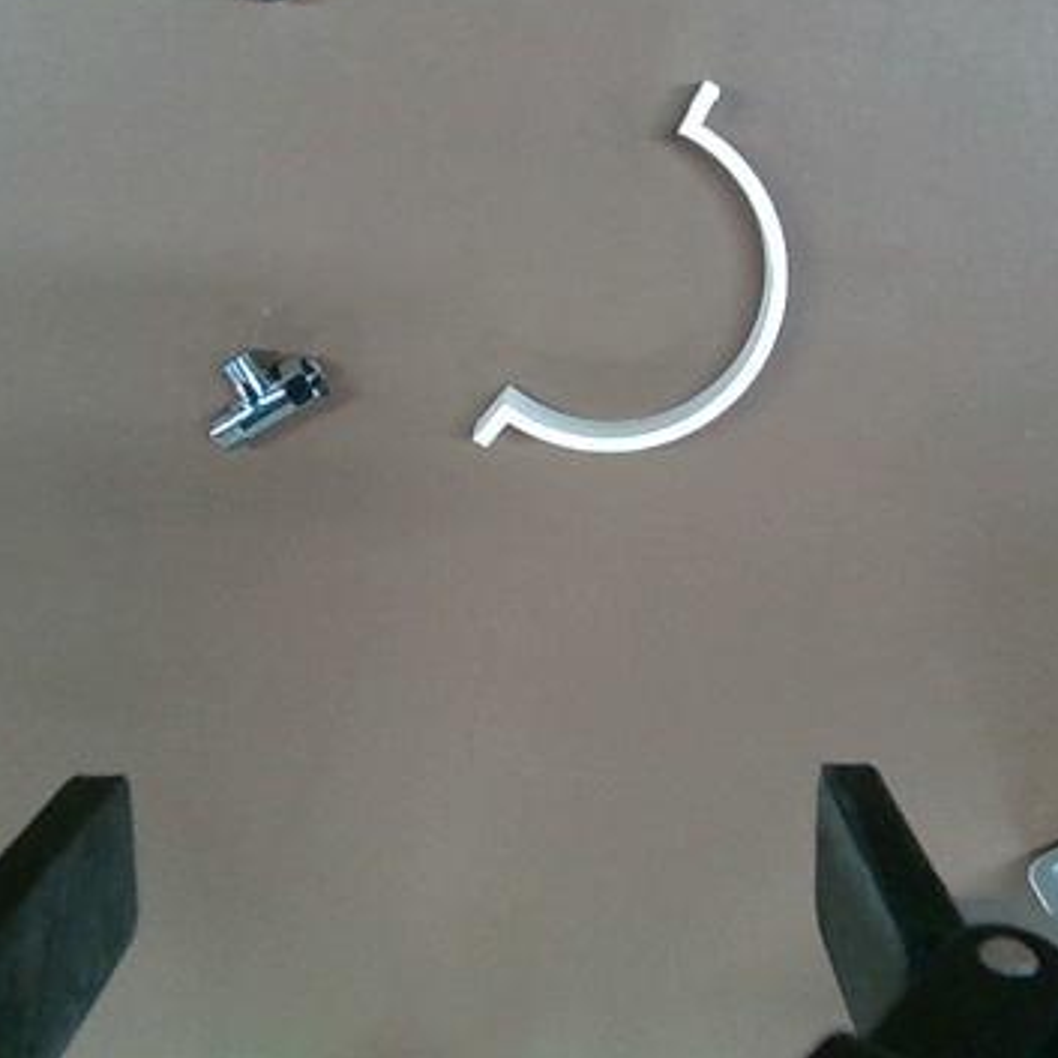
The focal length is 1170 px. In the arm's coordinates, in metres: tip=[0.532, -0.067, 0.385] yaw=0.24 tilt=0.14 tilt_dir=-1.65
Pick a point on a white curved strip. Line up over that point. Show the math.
White curved strip: pixel (600, 436)
Going straight down, the gripper lands at: (568, 305)
Gap right in the image ≈ 0.014 m
Gap up in the image ≈ -0.061 m
Image right, in the arm's axes = (cos(yaw), sin(yaw)) = (cos(0.24), sin(0.24)) = (0.971, 0.238)
Image up, in the arm's axes = (-sin(yaw), cos(yaw)) = (-0.238, 0.971)
Move = gap right · image right + gap up · image up = 0.014 · (0.971, 0.238) + (-0.061) · (-0.238, 0.971) = (0.028, -0.056) m
Target = tip + move = (0.532, -0.067) + (0.028, -0.056) = (0.560, -0.123) m
Distance to move = √(0.028² + (-0.056)²) = 0.063 m
Lined up before moving (within 0.02 m)? 0.063 ≥ 0.02, so no
